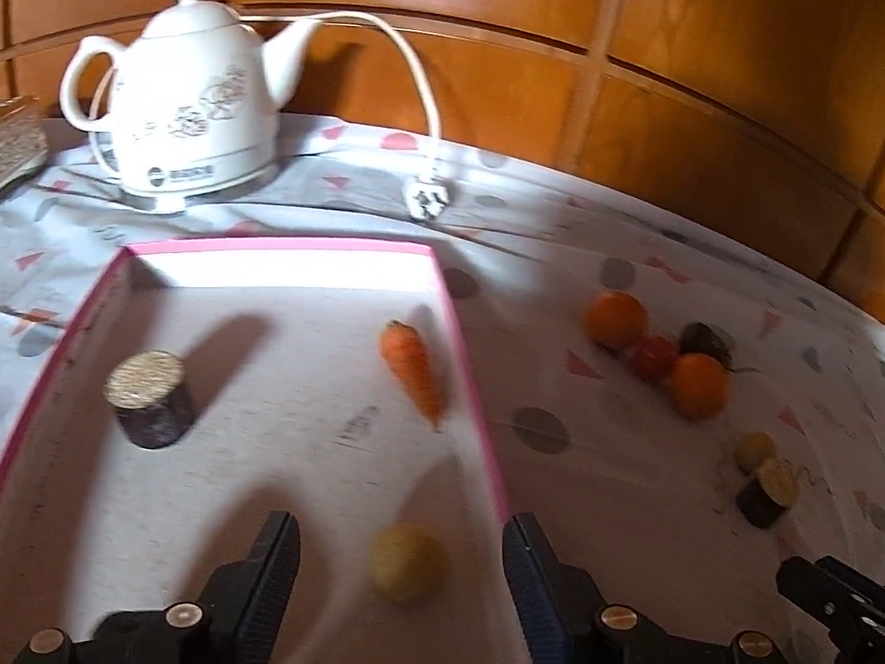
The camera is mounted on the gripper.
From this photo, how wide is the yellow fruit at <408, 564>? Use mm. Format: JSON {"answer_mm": 26}
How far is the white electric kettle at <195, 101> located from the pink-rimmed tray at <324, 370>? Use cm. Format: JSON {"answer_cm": 24.3}
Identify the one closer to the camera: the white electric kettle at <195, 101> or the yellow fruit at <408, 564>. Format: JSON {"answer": "yellow fruit"}
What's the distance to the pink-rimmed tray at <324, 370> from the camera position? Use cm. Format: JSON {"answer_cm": 23.0}
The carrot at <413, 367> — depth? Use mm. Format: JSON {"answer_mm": 220}
